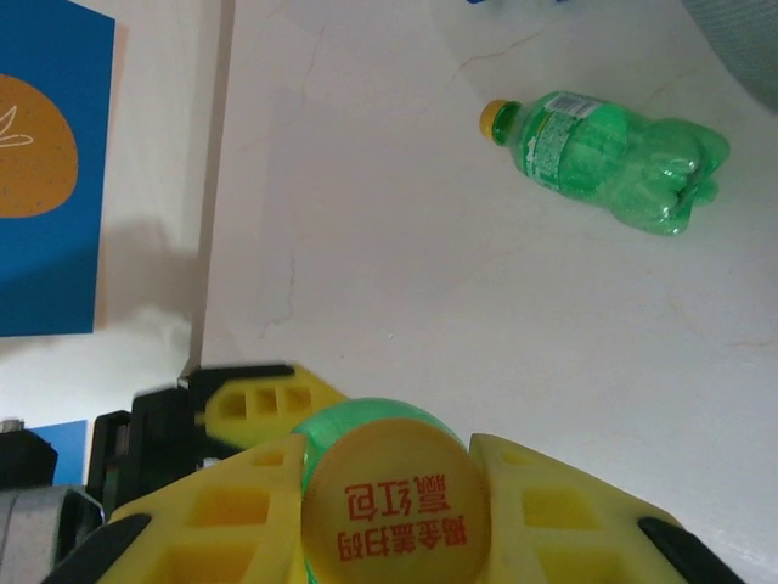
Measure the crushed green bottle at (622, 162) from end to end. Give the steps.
True span ≈ 16.1 cm
Edge pixels: (480, 120), (716, 191)
Span in pixels = sqrt((716 - 480)^2 + (191 - 120)^2) = 246 px
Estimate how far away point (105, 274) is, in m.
0.65
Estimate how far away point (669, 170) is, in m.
0.24
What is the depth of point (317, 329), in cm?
52.2
